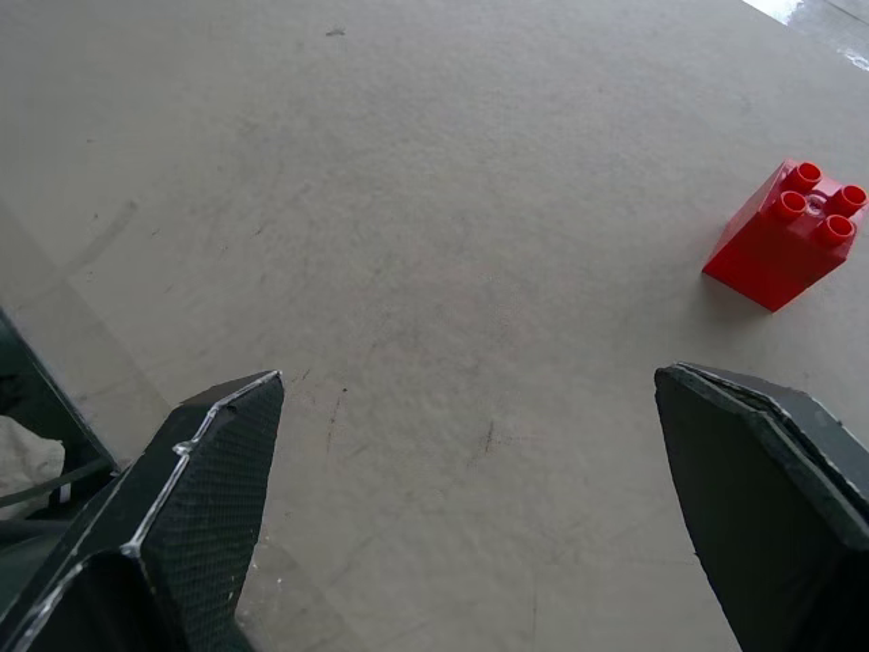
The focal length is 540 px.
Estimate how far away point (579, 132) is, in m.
0.231
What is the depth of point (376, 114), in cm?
23.1
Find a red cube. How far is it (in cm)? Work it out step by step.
Position in the image: (790, 231)
Opposite edges: (753, 300), (823, 177)
Size in pixels = sqrt((823 - 753)^2 + (300 - 177)^2) = 142 px
Physical size: about 4.6 cm
Depth = focal length * physical size / size in pixels = 540 * 4.6 / 142 = 17.5 cm
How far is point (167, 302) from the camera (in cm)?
18.9
